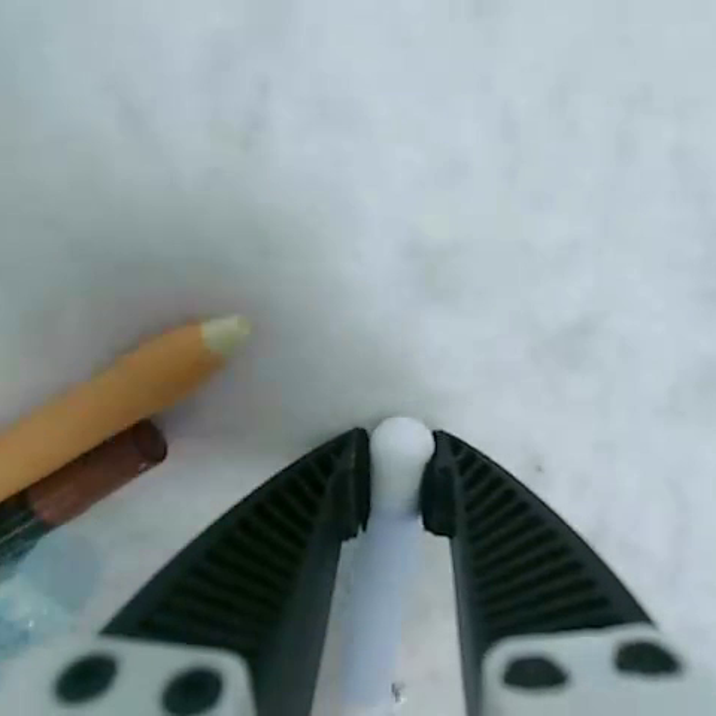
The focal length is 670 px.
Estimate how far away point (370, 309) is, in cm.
11.9
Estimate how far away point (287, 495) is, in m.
0.109
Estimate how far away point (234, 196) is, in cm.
10.8
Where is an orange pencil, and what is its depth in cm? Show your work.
Position in the image: (154, 376)
Edge pixels: (64, 394), (94, 445)
Size in pixels = √((94 - 64)² + (445 - 394)²) = 59 px
Real size ≈ 1.1 cm
Depth = focal length × real size / size in pixels = 670 × 1.1 / 59 = 12.5 cm
